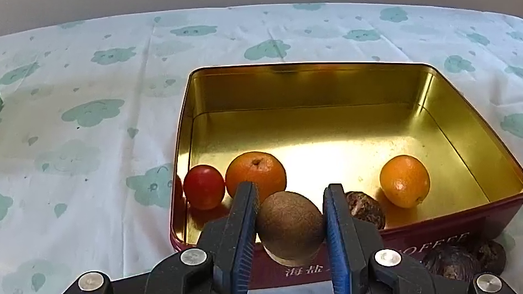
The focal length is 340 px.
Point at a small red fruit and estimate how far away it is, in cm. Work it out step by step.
Position in the image: (202, 183)
Endpoints: (204, 164), (204, 210)
Apparent span = 210 - 164 = 46 px
True span ~ 3.1 cm
Distance = focal length * true span / apparent span = 340 * 3.1 / 46 = 22.9 cm
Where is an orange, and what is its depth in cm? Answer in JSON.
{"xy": [405, 183], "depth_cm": 22.5}
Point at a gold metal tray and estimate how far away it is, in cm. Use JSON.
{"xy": [334, 122], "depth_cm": 31.9}
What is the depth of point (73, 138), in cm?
27.4
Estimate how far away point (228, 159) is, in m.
0.27
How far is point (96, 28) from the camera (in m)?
0.47
